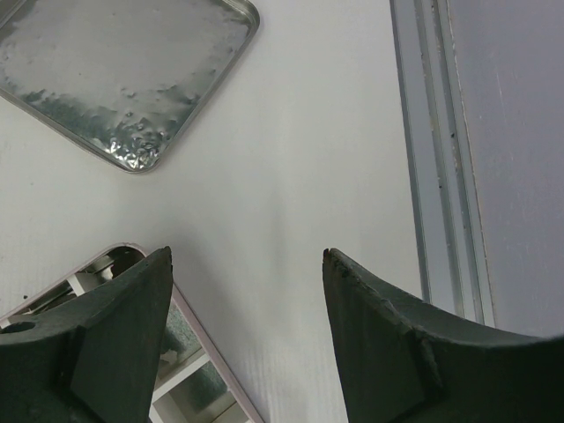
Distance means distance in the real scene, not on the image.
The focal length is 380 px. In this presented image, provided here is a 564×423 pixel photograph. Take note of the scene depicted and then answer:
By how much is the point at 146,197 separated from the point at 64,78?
0.121 meters

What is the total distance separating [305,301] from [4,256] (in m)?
0.227

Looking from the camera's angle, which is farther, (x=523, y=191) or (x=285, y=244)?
(x=523, y=191)

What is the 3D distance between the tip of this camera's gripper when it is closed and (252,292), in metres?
0.148

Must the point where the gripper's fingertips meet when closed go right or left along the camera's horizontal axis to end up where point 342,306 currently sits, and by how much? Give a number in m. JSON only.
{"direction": "right", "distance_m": 0.033}

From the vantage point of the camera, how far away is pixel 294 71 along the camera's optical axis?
1.096ft

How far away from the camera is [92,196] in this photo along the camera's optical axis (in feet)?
0.928

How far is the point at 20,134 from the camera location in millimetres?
282

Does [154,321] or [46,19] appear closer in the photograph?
[154,321]

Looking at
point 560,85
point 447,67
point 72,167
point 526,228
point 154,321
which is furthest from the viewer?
point 447,67

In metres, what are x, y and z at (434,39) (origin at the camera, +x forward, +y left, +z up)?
(0.386, -0.149, 0.169)

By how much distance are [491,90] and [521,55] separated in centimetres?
3.4

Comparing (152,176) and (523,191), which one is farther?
(523,191)

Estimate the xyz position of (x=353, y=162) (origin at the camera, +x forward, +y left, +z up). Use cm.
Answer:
(32.6, -6.0, 4.1)

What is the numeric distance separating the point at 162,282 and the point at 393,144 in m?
0.262

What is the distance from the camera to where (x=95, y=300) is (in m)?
0.089

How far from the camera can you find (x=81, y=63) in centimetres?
30.1

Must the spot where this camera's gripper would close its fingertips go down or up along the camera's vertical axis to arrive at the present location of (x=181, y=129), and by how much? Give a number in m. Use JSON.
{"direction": "up", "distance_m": 0.084}

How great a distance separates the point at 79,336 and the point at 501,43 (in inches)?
16.33

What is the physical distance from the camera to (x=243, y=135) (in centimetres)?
31.4

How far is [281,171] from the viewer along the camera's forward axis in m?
0.313

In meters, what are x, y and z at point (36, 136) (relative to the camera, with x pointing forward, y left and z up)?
(0.284, 0.194, 0.060)

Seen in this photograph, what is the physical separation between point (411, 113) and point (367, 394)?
0.306 m

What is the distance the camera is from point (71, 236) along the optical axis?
27.4cm

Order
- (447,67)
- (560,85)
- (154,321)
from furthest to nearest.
(447,67) > (560,85) > (154,321)

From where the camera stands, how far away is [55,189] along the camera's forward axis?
10.97 inches

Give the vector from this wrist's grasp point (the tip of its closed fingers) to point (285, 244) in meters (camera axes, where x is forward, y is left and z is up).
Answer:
(0.153, -0.017, -0.009)
